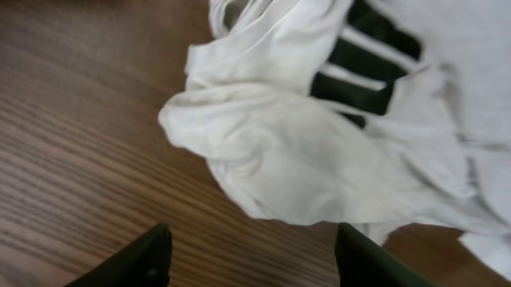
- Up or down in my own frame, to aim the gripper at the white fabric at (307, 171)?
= down
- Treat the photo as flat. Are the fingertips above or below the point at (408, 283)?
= above
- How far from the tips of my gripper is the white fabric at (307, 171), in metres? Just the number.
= 0.144
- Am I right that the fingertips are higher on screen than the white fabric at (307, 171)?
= no
